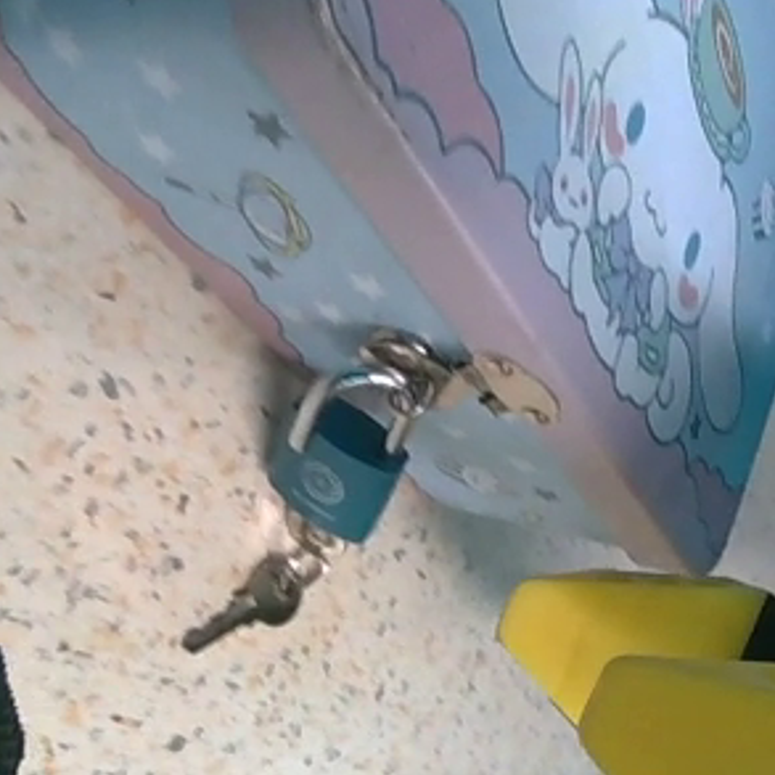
Suppose the robot wants the key @ <268, 601> dead centre in its view. Should it rotate the camera left or right? -> left
Which is safer from a crop that removes the bottom part of the photo, the padlock or the key @ <268, 601>? -> the padlock
